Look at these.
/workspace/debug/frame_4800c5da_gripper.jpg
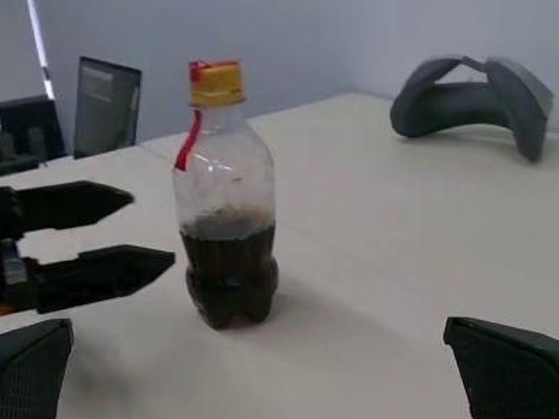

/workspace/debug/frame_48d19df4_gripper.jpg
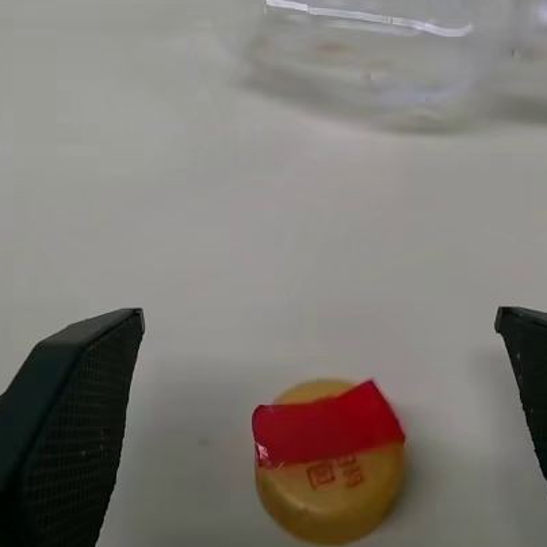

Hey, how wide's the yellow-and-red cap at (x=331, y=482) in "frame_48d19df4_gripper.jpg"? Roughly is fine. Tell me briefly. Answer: Just about 0.03 meters.
